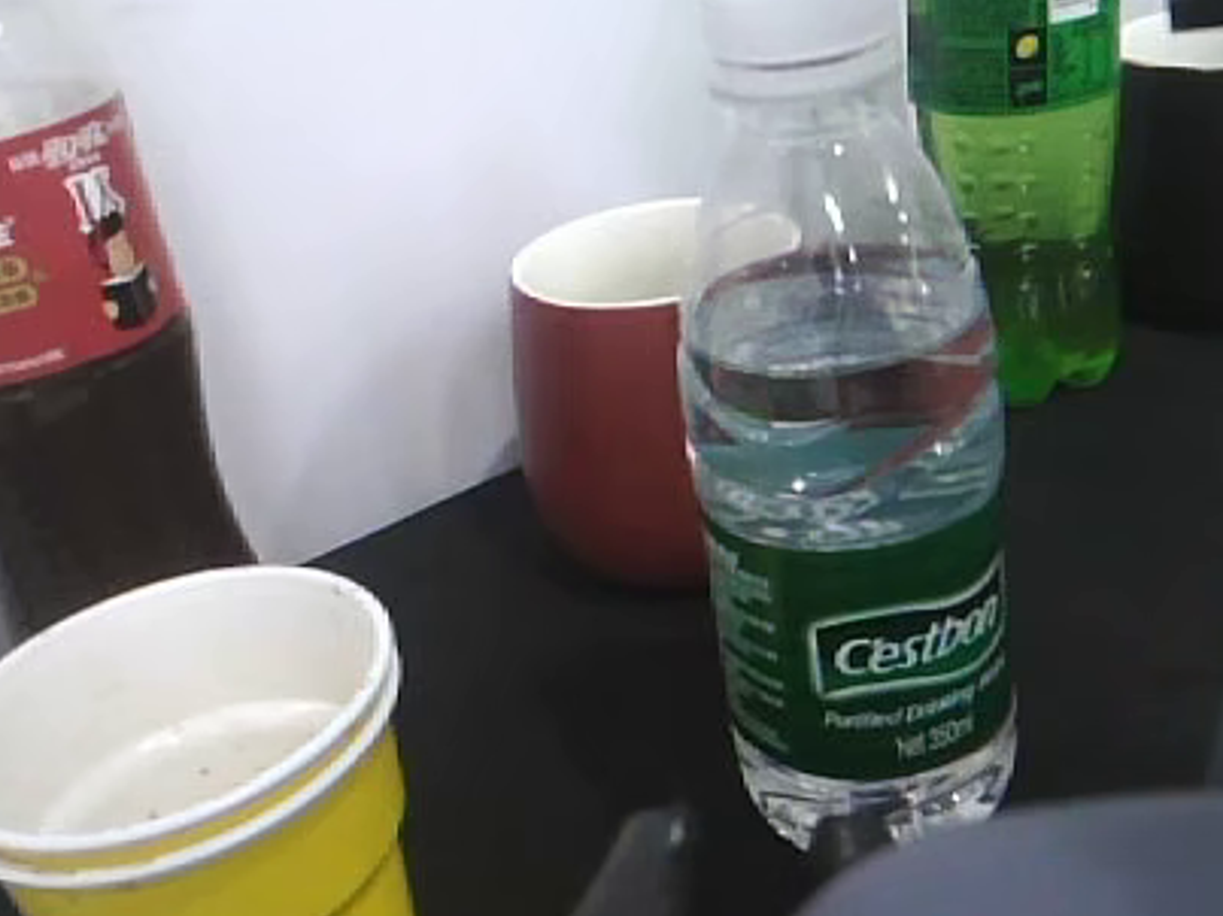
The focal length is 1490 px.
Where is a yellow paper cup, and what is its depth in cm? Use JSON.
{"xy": [186, 862], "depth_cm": 20.8}
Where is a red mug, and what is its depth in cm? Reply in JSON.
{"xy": [602, 374], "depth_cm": 36.2}
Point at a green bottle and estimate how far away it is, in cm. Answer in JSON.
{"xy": [1018, 89], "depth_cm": 41.5}
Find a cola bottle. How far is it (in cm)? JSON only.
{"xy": [4, 271], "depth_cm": 27.4}
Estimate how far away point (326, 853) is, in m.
0.225
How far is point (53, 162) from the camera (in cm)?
27.3
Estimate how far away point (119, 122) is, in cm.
29.0
